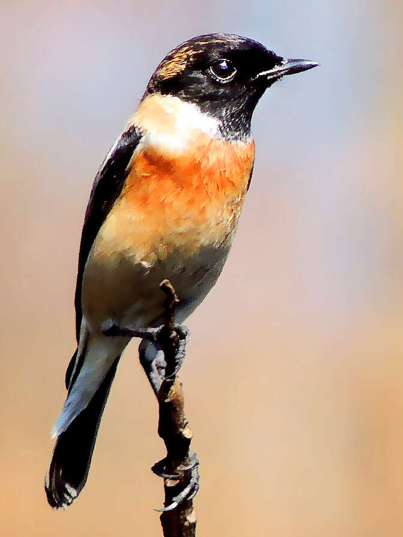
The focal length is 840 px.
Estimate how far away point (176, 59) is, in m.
0.202
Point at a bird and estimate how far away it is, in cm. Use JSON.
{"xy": [160, 220], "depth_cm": 19.1}
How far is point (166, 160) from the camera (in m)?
0.192
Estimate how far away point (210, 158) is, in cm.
19.4
